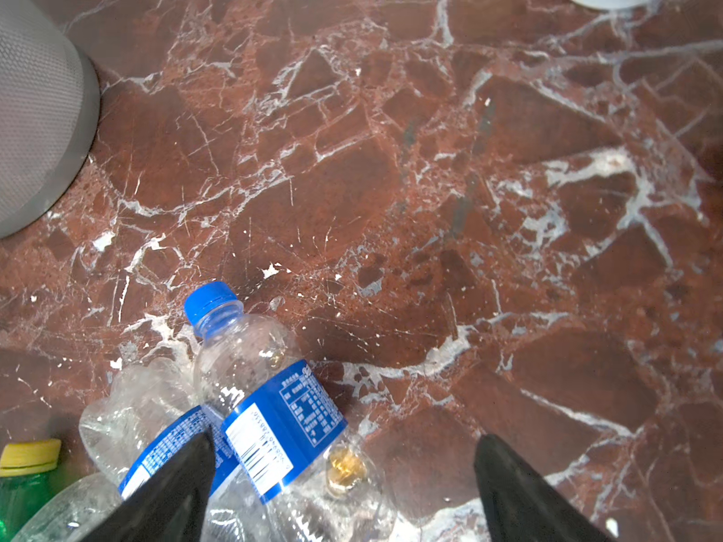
1. Which way must the blue cap at (214, 294) move, left or right in the image, to line up with the gripper?
Right
2. Imagine someone sliding the blue cap at (214, 294) over to the bottle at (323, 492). Right or left, in the image?
Right
3. The bottle remains still. In the picture, must the blue cap at (214, 294) travel down or up to get to it?
Down
